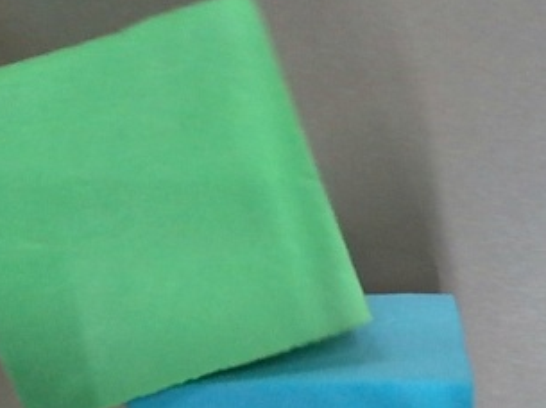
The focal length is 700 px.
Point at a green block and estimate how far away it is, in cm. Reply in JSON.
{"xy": [122, 190], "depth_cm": 11.0}
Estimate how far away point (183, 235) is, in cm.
11.2
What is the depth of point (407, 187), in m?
0.175
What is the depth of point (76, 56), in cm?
10.7
